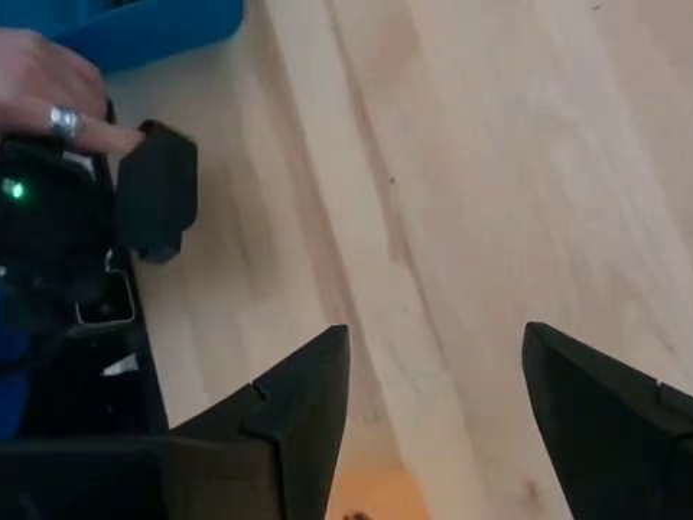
- Which object, the surface at 20,500 or the surface at 640,429, has more distance to the camera? Answer in a sentence.
- The surface at 640,429 is more distant.
- Range to the surface at 370,422? (in centimetres) Tell me briefly.
- Roughly 29.6 cm from the viewpoint.
- What's the z-distance of the surface at 425,153 from the camera? (in centimetres) Answer in a sentence.
- It's 28.3 cm away.
- From this vantage point, how far off is the surface at 394,249? (in centimetres) Tell me briefly.
- Maybe 29.1 cm.
